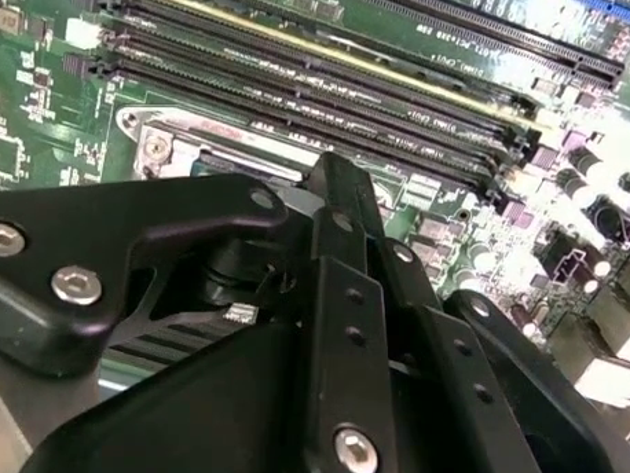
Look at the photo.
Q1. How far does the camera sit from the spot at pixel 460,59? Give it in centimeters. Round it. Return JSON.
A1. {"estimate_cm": 18}

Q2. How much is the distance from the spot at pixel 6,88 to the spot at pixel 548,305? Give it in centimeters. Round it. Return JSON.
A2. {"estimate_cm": 22}

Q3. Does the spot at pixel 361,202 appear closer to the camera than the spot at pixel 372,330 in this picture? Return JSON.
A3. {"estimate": false}

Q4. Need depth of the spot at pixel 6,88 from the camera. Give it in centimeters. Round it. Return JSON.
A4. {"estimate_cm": 19}

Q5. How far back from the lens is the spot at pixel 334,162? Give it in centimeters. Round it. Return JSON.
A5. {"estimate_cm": 15}

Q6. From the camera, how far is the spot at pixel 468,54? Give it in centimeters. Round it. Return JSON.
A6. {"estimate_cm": 18}

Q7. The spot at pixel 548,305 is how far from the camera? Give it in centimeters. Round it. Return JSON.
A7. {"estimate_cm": 23}

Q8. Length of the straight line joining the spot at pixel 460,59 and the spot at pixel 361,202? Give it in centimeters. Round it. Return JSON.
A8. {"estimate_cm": 7}

